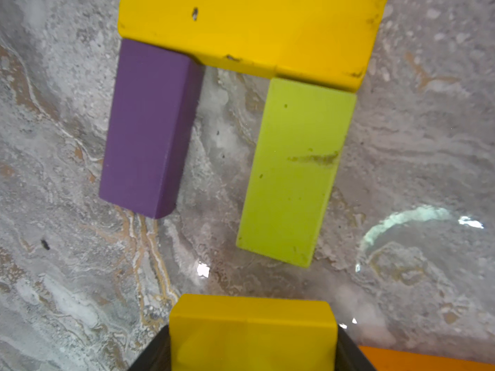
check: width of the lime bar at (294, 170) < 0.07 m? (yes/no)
Yes
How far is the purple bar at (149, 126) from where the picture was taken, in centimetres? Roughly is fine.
9 cm
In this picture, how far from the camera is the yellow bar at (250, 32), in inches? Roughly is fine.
3 in
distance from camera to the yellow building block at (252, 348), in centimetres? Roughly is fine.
8 cm
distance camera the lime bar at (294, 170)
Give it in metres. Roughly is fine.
0.08 m
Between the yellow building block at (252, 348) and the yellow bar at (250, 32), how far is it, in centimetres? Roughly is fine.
10 cm
